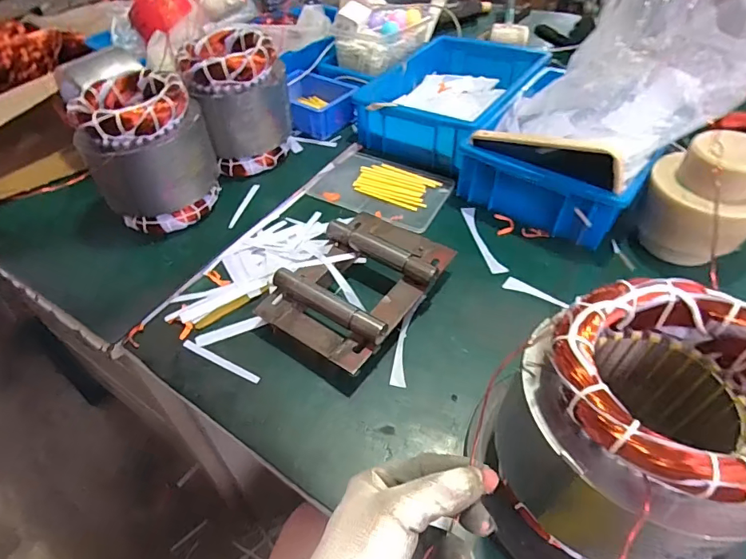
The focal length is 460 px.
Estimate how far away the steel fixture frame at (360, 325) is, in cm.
50.0
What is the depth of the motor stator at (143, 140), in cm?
59.9
